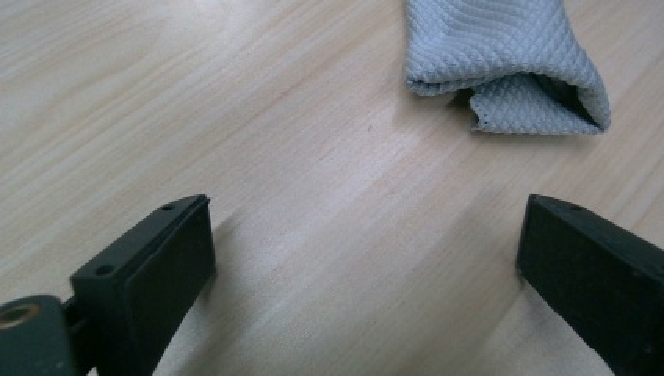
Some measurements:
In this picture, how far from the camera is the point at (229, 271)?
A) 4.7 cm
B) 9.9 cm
B
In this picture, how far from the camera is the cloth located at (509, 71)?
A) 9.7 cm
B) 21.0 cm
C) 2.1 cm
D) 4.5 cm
A
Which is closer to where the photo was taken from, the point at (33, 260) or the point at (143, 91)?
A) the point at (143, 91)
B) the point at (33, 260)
B
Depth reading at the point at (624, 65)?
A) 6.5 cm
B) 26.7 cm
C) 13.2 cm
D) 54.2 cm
C
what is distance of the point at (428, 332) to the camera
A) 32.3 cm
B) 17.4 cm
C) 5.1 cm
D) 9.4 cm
D
